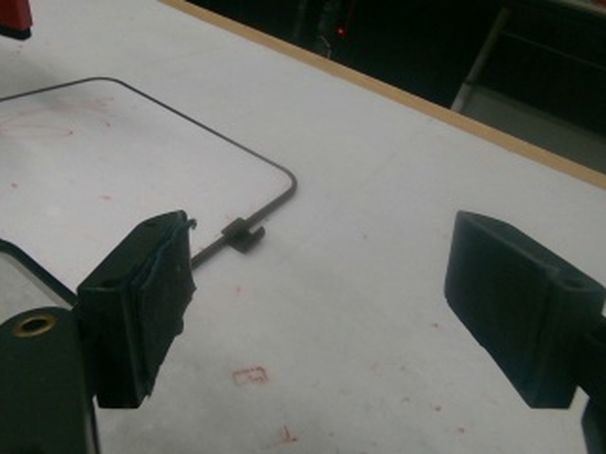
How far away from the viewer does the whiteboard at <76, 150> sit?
The depth is 0.253 metres.

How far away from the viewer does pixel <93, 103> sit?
The depth is 0.302 metres.

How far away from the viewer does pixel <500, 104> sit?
The depth is 1.546 metres.

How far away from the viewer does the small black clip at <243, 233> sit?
The depth is 0.228 metres.

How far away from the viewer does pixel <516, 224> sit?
The depth is 0.304 metres.

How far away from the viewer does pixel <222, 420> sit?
The depth is 0.153 metres.

